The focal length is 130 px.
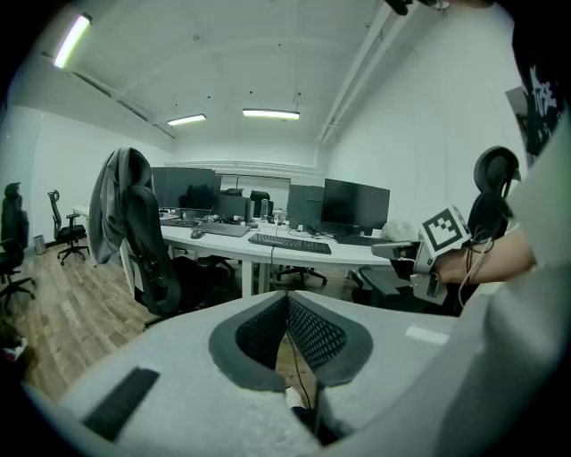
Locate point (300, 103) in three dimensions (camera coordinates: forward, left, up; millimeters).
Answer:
(2363, -318, 2684)

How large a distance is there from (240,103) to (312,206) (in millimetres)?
3330

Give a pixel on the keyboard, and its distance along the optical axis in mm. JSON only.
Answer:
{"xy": [290, 243], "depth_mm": 708}

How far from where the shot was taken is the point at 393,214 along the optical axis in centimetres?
123.4

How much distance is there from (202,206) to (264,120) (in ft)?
11.021

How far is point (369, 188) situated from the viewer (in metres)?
1.006

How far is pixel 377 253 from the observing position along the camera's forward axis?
255mm

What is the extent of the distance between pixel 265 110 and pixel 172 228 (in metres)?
2.707

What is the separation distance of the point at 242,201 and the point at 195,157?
377.9 cm

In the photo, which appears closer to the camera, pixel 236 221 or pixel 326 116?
pixel 236 221

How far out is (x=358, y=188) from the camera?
1011mm

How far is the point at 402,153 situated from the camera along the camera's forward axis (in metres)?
1.078

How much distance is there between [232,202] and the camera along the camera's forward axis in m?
1.148

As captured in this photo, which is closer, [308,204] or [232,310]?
[232,310]

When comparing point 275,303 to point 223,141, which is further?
point 223,141

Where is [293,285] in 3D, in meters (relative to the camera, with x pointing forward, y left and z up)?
(1.698, -0.097, -0.794)

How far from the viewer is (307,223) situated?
116.8cm

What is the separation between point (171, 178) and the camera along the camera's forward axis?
0.898m
